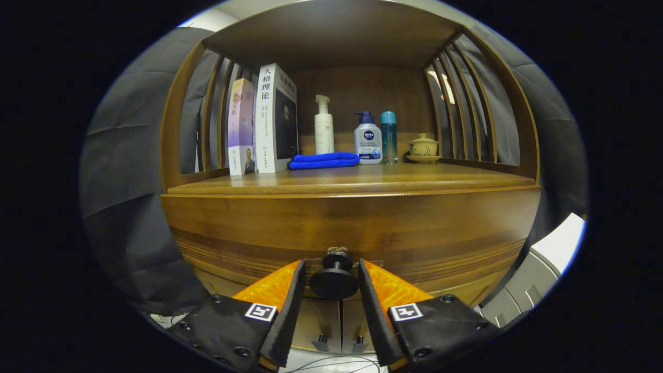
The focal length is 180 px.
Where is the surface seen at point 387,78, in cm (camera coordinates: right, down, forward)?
(16.4, -37.4, 41.2)

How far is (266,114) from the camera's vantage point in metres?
0.276

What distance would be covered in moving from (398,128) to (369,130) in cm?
14.4

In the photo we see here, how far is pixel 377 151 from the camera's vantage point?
1.188 feet

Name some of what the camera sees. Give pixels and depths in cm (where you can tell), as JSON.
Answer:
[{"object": "countertop", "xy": [352, 181]}, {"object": "dark round drawer knob", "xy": [333, 280], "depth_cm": 11.7}]

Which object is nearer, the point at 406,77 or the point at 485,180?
the point at 485,180

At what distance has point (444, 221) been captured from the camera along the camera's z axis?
0.450 ft

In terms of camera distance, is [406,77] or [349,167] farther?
[406,77]

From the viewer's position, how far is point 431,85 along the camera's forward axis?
1.221ft

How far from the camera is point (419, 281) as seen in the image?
0.492 ft

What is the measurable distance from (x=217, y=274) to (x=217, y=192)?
0.470ft

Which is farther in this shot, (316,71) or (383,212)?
(316,71)

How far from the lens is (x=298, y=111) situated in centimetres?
46.0

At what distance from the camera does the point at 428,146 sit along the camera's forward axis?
0.349 meters

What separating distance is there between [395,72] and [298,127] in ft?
1.195

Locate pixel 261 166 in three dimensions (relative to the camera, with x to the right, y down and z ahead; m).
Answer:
(-0.126, -0.042, 0.295)

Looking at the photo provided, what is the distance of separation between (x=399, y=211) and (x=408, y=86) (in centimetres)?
48.7

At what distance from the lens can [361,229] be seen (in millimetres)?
147
